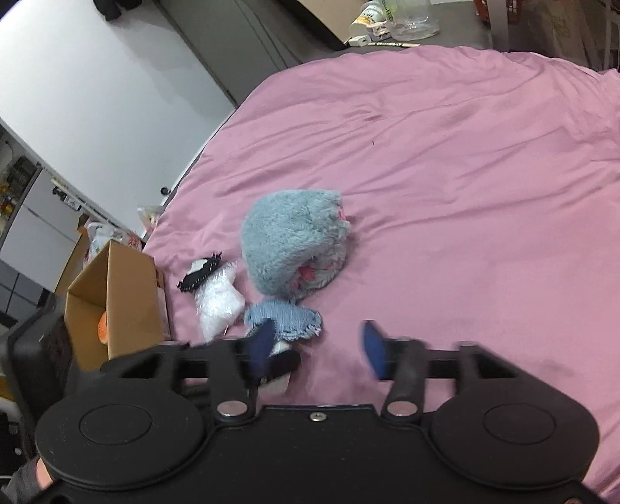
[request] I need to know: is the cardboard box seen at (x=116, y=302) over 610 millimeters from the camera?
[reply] no
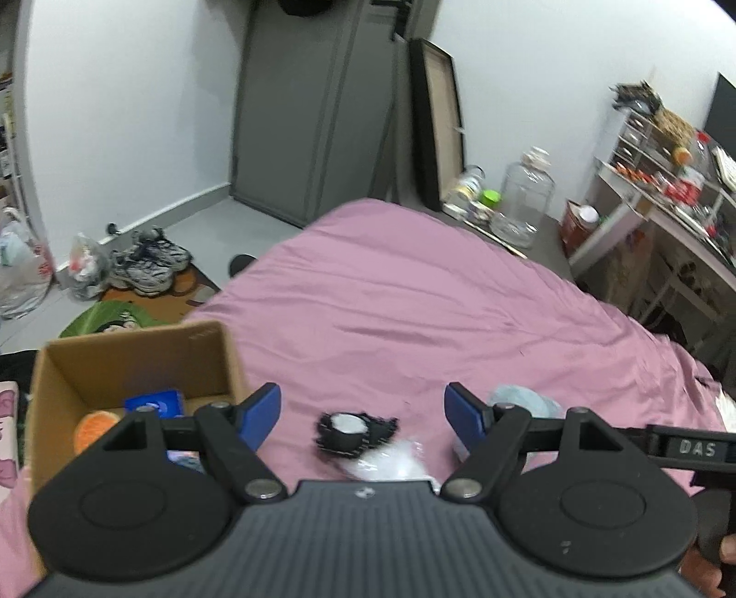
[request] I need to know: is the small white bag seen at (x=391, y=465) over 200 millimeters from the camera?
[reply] yes
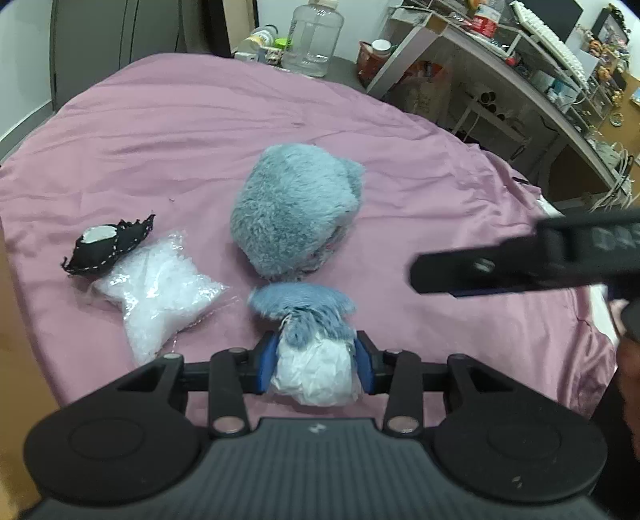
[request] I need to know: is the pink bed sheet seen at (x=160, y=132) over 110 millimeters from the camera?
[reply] yes
